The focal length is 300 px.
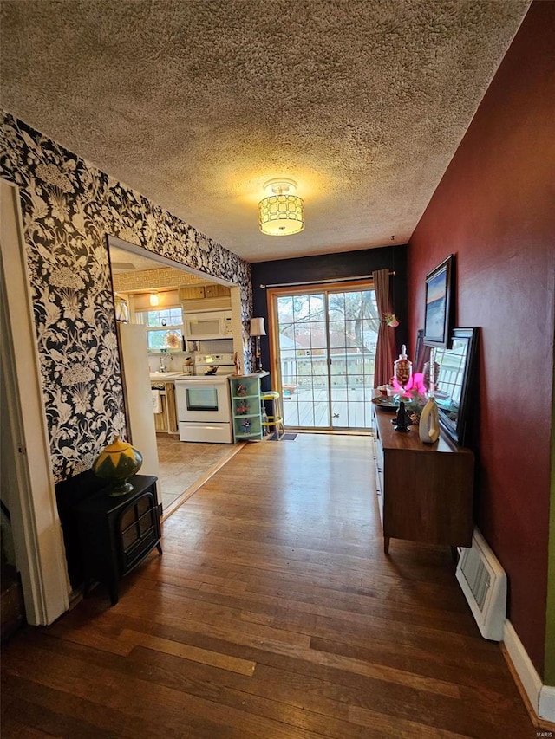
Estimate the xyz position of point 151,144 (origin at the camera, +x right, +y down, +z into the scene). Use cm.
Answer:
(-73, -130, 174)

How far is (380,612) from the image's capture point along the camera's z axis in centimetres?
158

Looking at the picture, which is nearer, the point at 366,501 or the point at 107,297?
the point at 107,297

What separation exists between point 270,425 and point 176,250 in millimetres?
2910

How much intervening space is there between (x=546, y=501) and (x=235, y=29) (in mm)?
2044

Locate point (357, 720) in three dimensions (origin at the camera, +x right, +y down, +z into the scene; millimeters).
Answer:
(302, 1323, 1139)

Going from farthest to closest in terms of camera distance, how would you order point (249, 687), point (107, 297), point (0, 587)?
1. point (107, 297)
2. point (0, 587)
3. point (249, 687)

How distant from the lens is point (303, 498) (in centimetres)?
274

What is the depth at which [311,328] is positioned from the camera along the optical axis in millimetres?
4629

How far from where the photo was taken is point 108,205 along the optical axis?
2.05m

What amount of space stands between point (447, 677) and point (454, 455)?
0.96 metres

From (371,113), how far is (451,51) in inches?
15.8

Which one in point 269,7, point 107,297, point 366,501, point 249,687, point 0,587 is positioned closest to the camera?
point 269,7

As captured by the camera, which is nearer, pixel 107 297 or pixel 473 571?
pixel 473 571

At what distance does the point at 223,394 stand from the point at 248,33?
3.61 metres

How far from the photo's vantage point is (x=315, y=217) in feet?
9.72

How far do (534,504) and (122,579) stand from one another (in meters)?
2.24

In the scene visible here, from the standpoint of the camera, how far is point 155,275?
457 cm

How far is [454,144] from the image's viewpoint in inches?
72.4

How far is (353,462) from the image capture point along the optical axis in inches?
137

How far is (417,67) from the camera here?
4.26 feet

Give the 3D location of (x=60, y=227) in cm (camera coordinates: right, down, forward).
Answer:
(-123, -80, 171)

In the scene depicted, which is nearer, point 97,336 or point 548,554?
point 548,554
